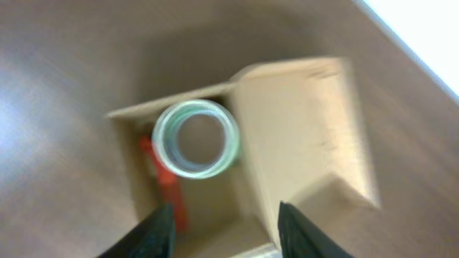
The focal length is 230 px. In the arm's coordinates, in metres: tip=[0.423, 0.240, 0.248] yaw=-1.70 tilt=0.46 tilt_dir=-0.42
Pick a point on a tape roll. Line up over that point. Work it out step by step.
Tape roll: pixel (161, 140)
Going straight down, the gripper lands at: (203, 154)
Gap right in the picture ≈ -0.051 m
Gap up in the picture ≈ 0.024 m
Picture right, in the arm's axes = (cos(yaw), sin(yaw)) = (cos(-1.70), sin(-1.70)) = (-0.129, -0.992)
Picture up, in the arm's axes = (-sin(yaw), cos(yaw)) = (0.992, -0.129)
Move = gap right · picture right + gap up · picture up = -0.051 · (-0.129, -0.992) + 0.024 · (0.992, -0.129) = (0.030, 0.047) m
Goal = tip + move = (0.423, 0.240) + (0.030, 0.047) = (0.453, 0.287) m
Distance to move = √(0.030² + 0.047²) = 0.056 m
Lined up before moving (within 0.02 m)? 0.056 ≥ 0.02, so no
